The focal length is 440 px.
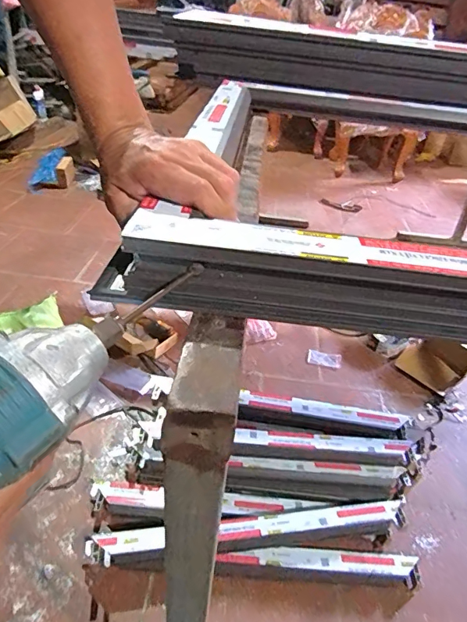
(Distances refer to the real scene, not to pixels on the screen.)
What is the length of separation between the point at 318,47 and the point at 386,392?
1041 mm

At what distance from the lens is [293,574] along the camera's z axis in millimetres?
968

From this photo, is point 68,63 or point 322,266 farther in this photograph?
point 68,63

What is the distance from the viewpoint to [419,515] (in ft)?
3.594

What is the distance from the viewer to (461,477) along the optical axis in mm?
1209

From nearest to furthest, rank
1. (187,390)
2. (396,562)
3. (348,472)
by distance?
(187,390) < (396,562) < (348,472)

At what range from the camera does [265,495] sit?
1.070m

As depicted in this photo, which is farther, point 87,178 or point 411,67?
point 87,178

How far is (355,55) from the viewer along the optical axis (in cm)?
100.3

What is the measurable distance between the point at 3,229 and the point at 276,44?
1.668 metres

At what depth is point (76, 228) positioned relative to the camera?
7.552ft

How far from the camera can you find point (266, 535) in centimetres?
96.0

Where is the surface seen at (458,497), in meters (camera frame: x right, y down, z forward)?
(0.597, 0.495, 1.149)

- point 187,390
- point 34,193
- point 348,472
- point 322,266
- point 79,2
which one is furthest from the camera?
point 34,193

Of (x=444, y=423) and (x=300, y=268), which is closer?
(x=300, y=268)

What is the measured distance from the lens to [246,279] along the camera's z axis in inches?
12.58

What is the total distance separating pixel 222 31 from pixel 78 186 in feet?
6.020

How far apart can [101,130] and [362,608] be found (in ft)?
3.407

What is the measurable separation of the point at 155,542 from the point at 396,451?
633 millimetres

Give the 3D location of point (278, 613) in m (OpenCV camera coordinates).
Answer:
(0.094, 0.624, 0.909)

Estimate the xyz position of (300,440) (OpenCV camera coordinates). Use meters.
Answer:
(0.172, 0.332, 1.121)

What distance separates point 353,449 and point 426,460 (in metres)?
0.293

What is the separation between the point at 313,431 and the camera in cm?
115.6
